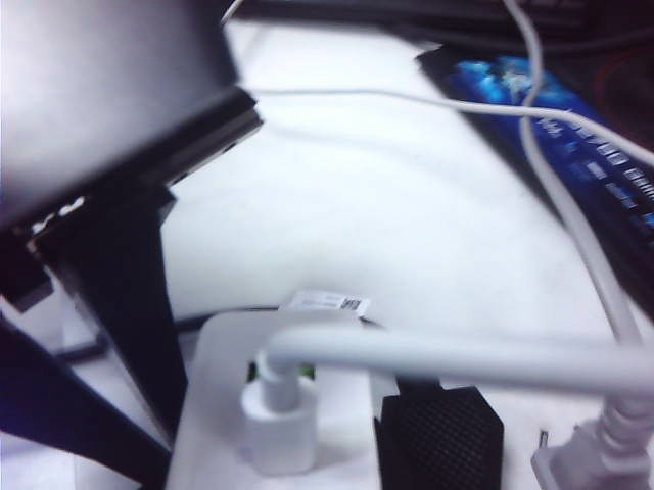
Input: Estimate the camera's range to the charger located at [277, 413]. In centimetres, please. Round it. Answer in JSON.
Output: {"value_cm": 8}
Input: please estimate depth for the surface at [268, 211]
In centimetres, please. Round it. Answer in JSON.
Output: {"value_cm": 24}
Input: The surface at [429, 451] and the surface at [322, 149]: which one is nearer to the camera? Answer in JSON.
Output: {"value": "surface at [429, 451]"}
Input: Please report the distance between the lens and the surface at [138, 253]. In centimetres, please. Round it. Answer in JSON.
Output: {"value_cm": 11}
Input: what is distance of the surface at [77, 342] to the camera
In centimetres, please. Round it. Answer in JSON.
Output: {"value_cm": 20}
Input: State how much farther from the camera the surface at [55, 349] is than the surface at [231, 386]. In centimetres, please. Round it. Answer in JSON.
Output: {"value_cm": 10}
